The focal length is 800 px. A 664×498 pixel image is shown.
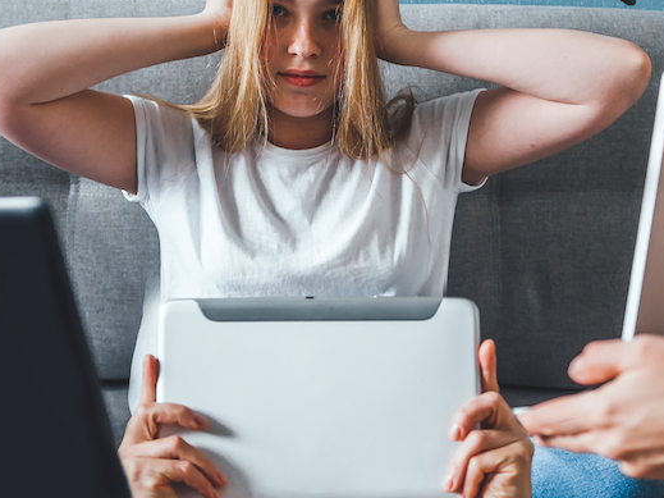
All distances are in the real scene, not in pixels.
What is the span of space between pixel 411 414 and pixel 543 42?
25.2 inches

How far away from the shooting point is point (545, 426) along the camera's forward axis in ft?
2.27

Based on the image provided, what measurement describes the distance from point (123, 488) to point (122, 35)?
87 centimetres

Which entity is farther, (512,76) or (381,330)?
(512,76)

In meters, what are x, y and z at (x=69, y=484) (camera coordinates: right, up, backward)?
(-0.14, -0.12, -0.43)

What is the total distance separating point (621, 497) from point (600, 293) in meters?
0.50

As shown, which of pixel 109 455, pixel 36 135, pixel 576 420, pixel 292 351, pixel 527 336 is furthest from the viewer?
pixel 527 336

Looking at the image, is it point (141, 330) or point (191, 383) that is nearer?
point (191, 383)

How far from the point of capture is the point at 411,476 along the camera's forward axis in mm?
801

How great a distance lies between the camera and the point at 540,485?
1002 mm

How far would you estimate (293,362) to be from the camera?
0.79 metres

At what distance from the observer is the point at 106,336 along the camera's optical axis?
135 centimetres

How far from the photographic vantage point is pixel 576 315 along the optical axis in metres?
1.41

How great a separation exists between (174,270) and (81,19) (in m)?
0.42

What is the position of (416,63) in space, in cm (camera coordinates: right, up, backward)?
(13, 29, -123)

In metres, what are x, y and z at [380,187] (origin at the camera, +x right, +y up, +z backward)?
(0.08, 0.09, -1.24)

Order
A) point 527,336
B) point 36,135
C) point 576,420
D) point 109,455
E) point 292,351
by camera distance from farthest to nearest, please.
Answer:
point 527,336
point 36,135
point 292,351
point 576,420
point 109,455

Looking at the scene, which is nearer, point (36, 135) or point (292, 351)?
point (292, 351)

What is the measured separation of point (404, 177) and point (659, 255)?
0.61 m

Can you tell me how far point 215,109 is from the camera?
4.09 ft

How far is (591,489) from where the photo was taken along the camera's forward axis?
0.99 m

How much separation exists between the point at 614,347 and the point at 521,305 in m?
0.78

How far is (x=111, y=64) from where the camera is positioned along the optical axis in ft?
3.80
